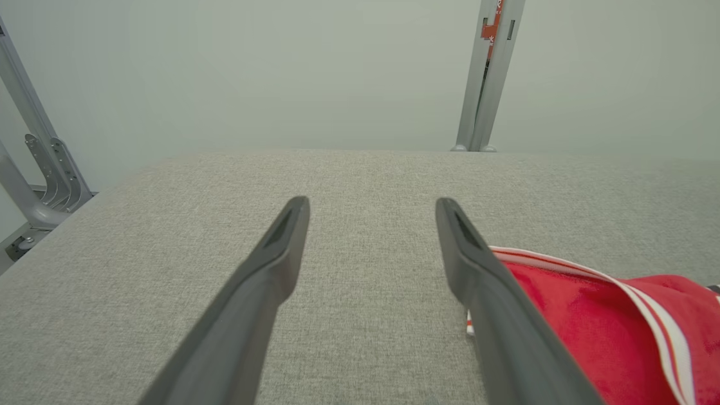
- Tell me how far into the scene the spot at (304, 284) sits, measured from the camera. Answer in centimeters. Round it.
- 23 cm
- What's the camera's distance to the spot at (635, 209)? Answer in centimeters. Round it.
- 29 cm
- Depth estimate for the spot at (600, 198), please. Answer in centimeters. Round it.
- 31 cm
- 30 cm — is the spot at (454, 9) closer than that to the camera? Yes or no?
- no
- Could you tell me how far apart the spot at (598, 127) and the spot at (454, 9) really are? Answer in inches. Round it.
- 16 in
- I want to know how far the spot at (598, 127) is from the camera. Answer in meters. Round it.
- 0.67 m
